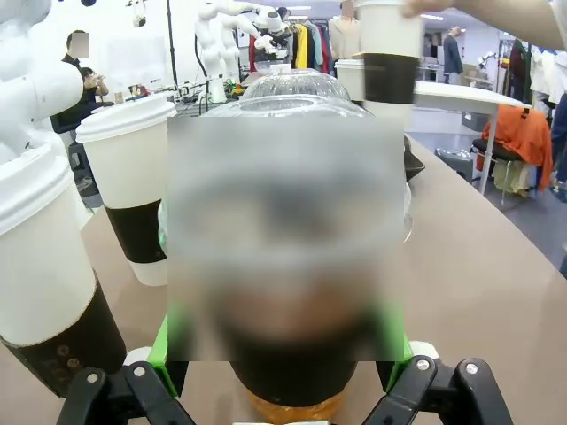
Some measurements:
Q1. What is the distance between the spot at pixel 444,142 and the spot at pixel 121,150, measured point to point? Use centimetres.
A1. about 412.8 cm

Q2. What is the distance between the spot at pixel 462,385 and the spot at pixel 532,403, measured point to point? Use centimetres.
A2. about 15.9 cm

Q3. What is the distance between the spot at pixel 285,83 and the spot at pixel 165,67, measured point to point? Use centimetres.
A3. about 244.1 cm

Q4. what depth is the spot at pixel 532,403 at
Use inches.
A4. about 5.8 in

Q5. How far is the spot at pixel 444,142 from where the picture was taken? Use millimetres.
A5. about 3617 mm

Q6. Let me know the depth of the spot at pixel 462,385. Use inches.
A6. about 3.1 in

